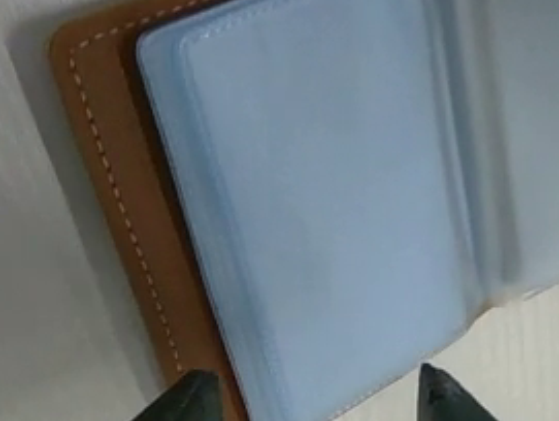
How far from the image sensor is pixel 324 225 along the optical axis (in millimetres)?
165

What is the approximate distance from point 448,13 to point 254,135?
0.050 metres

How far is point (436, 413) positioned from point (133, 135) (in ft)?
0.227

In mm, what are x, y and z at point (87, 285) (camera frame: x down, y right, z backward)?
(14, -36, -151)

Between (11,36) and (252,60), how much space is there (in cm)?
4.0

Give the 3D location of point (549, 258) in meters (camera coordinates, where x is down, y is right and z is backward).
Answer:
(0.012, 0.069, -0.202)

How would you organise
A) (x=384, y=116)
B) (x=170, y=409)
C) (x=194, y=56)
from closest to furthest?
(x=170, y=409), (x=194, y=56), (x=384, y=116)

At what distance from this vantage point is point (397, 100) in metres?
0.166

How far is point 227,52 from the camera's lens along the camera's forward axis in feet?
0.470

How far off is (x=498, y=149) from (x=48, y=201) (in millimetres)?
100

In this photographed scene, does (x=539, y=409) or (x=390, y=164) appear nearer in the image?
(x=390, y=164)

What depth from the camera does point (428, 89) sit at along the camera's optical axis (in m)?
0.169

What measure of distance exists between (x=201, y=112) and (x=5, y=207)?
0.037 m

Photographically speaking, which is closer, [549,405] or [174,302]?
[174,302]

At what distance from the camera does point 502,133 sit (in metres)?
0.183

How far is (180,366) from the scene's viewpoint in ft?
0.523

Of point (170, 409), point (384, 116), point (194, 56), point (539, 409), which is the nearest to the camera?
point (170, 409)

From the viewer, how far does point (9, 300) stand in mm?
144

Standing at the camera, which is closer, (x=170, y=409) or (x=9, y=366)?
(x=170, y=409)

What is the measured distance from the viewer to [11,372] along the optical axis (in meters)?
0.148

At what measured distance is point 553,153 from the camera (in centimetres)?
19.3

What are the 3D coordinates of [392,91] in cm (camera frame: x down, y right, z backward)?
(-2.4, 2.3, -16.5)

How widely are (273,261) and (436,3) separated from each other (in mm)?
62
